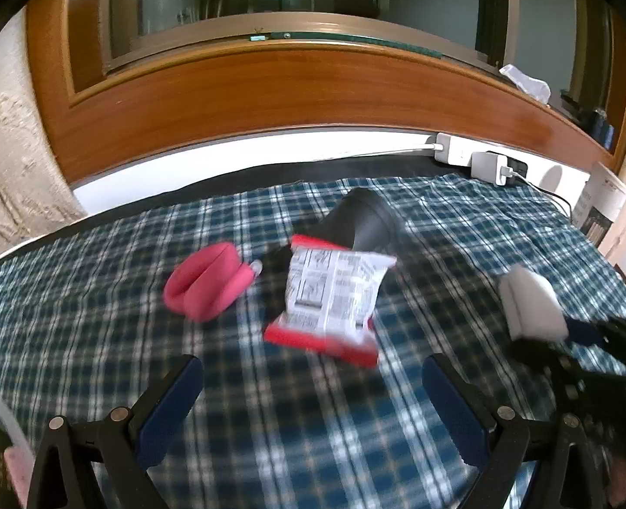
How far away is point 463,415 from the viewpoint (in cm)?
6.3

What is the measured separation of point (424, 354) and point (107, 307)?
0.734 ft

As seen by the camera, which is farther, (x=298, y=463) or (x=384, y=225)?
(x=384, y=225)

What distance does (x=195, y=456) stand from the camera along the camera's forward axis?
0.304 feet

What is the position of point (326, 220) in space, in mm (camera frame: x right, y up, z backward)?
(9, 23, -178)

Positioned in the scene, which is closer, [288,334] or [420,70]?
[288,334]

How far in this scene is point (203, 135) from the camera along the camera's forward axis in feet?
0.837

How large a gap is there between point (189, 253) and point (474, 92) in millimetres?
406

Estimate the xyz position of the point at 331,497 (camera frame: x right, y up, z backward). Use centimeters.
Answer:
(0.8, -10.7, -8.2)

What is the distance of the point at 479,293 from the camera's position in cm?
17.2

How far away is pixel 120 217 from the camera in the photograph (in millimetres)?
247

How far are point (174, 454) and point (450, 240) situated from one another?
256mm

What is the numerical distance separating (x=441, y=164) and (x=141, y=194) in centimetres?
39.7

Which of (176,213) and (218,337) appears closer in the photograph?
(218,337)

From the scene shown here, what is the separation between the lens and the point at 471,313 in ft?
0.522

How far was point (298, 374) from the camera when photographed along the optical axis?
0.131 metres

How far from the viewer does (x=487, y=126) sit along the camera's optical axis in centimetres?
31.9

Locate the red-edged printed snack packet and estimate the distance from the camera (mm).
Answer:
(331, 299), 132 mm
